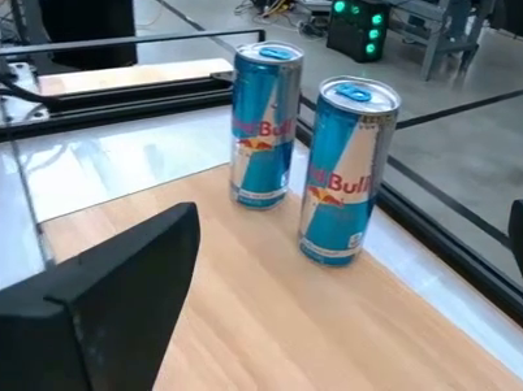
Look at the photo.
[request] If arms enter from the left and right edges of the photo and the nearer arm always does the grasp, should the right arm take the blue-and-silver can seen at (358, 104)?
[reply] yes
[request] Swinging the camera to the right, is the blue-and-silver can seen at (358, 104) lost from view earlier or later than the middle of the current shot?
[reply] later
